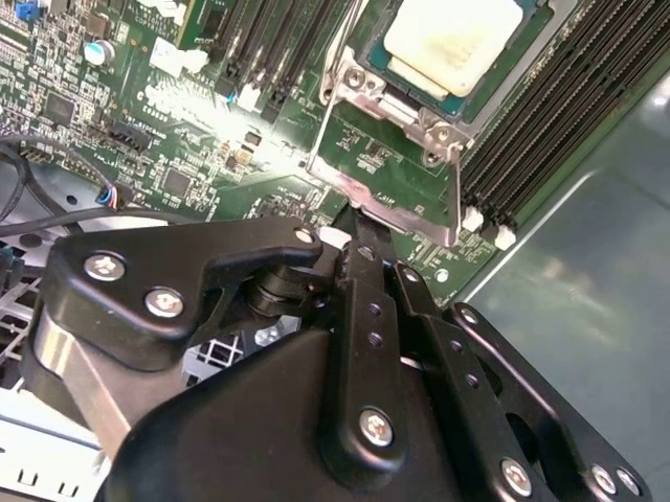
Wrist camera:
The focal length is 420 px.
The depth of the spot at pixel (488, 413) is 7.7cm.
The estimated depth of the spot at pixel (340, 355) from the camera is 7.5cm.
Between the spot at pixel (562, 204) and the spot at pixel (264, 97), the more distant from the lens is the spot at pixel (562, 204).
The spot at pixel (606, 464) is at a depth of 8.4cm.
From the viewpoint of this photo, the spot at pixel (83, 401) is 6.6cm away.
